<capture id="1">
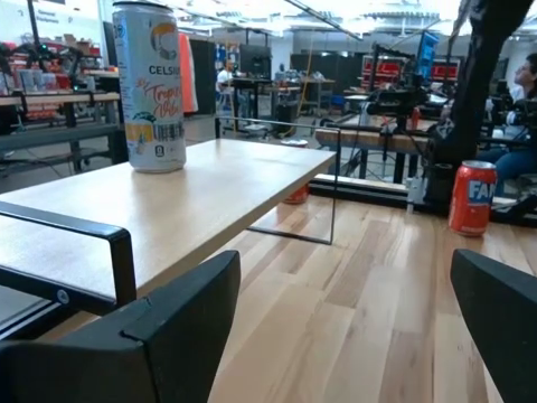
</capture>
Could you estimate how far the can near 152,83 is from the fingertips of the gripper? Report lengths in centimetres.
approximately 30.6 cm

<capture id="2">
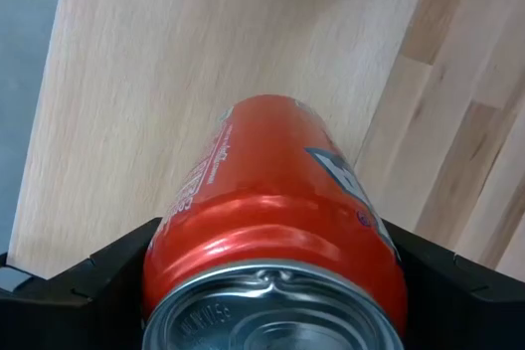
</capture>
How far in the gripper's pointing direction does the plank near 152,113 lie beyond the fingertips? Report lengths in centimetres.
approximately 9.6 cm

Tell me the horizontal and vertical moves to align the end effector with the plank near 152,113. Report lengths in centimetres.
left 5.8 cm, then up 2.5 cm

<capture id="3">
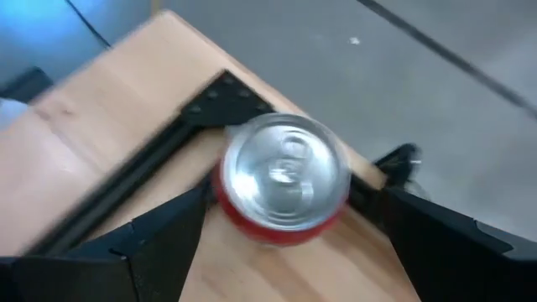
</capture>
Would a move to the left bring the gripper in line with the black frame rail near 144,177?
yes

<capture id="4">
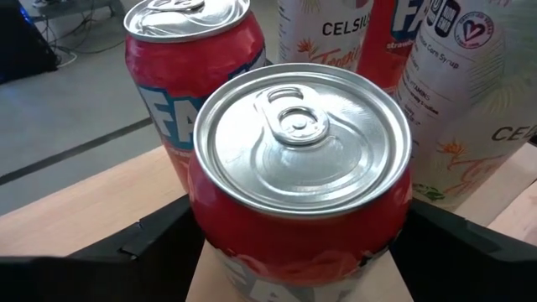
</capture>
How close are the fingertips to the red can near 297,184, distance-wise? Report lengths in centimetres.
approximately 4.8 cm

